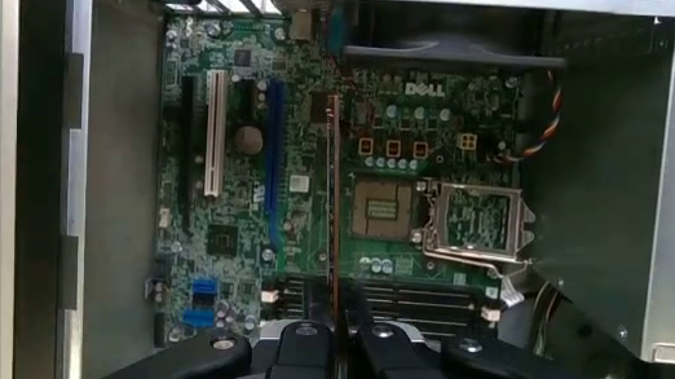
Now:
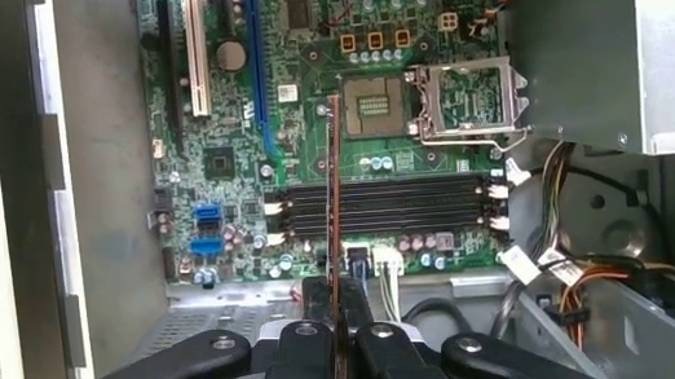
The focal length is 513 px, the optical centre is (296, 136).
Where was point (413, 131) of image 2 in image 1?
[416, 239]
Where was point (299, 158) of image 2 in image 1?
[301, 247]
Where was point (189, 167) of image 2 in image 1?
[192, 239]
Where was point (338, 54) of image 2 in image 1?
[354, 154]
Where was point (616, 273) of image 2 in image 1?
out of view
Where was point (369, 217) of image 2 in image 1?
hidden
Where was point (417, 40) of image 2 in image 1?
[433, 152]
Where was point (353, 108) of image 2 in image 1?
[362, 207]
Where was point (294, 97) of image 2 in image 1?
[305, 188]
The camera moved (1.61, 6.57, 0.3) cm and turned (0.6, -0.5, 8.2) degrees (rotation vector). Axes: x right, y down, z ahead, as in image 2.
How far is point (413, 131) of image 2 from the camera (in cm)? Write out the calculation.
Match in image 1: (416, 239)
Lens distortion: small
Without the rotation = (416, 239) rotated by (-0.6, 0.5, -8.2) degrees = (435, 226)
Parallax in y = 226 - 131 = 95 px
Pixels from centre = 226 - 136 = 90 px
Depth = (focal length * move down - pixels from centre * move ahead) / parallax = (513 * 6.57 - 90 * 0.3) / 95 = (3370.41 - 27) / 95 = 3343.41 / 95 = 35.2 cm
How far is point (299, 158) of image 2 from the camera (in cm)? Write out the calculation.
Match in image 1: (301, 247)
Lens distortion: small
Without the rotation = (301, 247) rotated by (-0.6, 0.5, -8.2) degrees = (322, 250)
Parallax in y = 250 - 158 = 92 px
Pixels from centre = 250 - 136 = 114 px
Depth = (focal length * move down - pixels from centre * move ahead) / parallax = (513 * 6.57 - 114 * 0.3) / 92 = (3370.41 - 34.2) / 92 = 3336.21 / 92 = 36.3 cm
